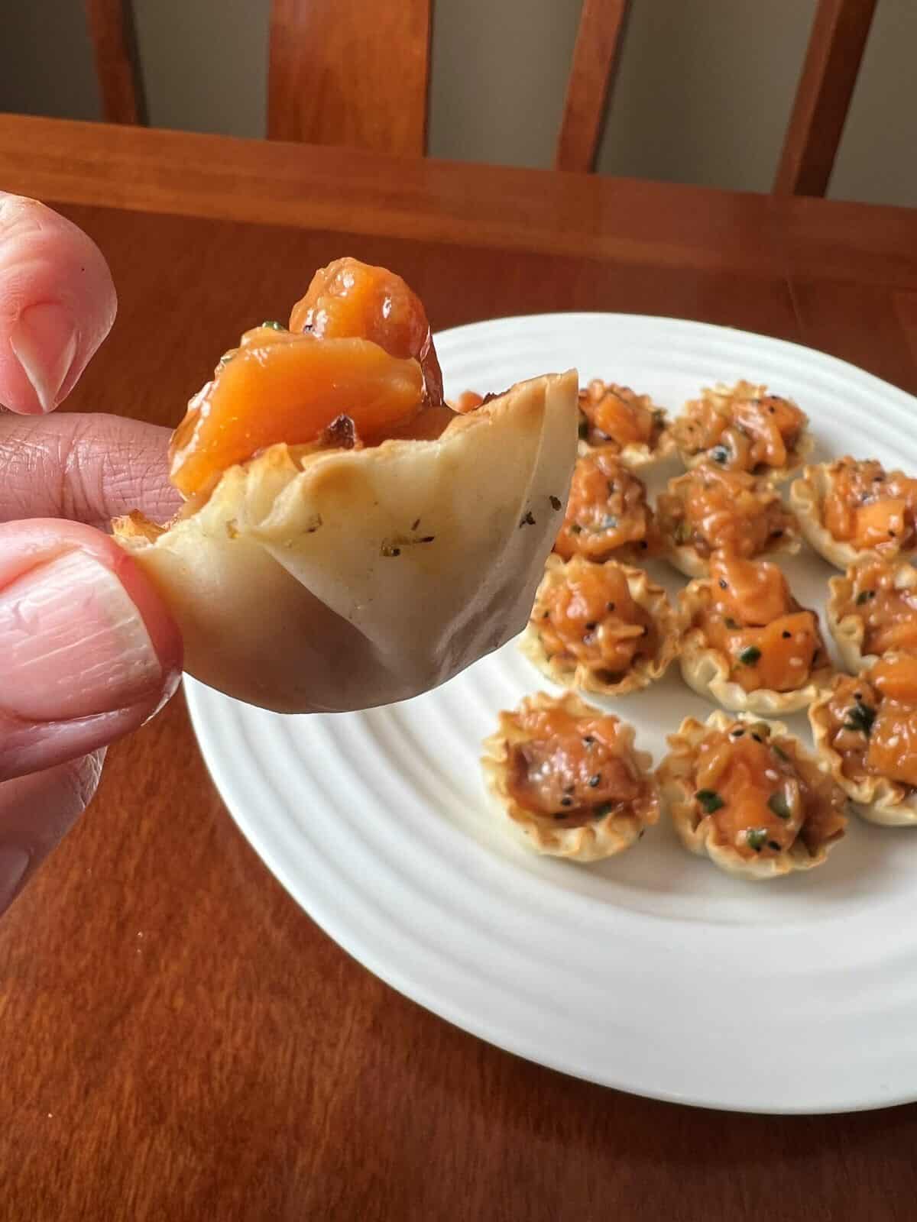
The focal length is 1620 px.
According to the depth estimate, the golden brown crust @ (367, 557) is fourteen centimetres from the camera.
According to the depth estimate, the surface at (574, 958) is twenty-one centimetres from the camera.
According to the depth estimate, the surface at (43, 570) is fourteen centimetres from the camera.
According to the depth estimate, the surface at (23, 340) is seventeen centimetres from the camera.
